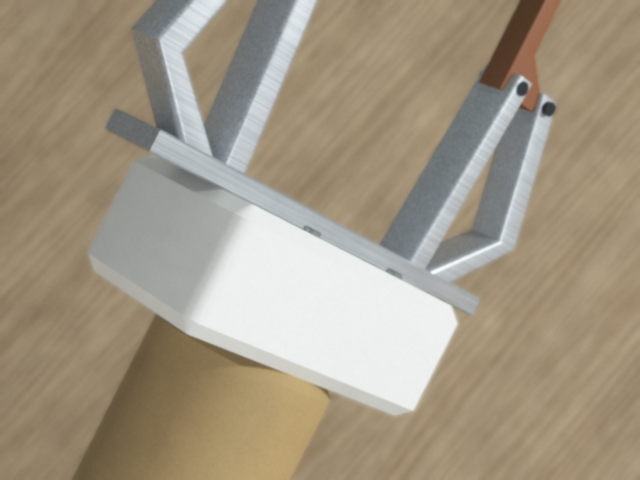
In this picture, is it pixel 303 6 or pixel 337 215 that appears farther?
pixel 337 215

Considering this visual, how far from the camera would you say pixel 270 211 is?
0.341 meters

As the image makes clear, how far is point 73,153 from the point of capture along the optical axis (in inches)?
51.15

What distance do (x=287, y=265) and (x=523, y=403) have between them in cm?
98.4

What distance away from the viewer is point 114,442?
34.7cm

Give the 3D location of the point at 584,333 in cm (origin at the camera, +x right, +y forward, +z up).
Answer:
(25.5, 128.5, -9.0)

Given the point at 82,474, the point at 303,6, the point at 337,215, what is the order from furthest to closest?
the point at 337,215 → the point at 82,474 → the point at 303,6

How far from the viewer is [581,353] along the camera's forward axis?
1283 mm

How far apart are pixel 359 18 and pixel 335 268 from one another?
0.999 metres

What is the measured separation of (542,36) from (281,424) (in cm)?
14.0

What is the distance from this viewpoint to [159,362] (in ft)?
1.137

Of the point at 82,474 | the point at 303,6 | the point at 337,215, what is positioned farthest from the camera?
the point at 337,215

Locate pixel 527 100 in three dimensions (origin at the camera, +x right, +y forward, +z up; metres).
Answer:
(0.062, 0.397, 0.042)

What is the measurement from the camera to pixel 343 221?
129.4 cm

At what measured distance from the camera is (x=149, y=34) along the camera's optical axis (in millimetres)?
312

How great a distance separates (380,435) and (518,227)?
88.7cm

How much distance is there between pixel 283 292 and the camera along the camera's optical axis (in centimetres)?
33.0

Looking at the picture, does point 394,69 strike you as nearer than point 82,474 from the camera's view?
No

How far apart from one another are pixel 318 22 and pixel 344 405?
375 millimetres

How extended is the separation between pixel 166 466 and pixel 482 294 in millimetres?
969

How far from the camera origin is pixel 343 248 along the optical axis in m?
0.361

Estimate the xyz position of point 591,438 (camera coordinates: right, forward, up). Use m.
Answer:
(0.260, 1.276, -0.190)

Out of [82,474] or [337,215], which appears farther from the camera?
[337,215]
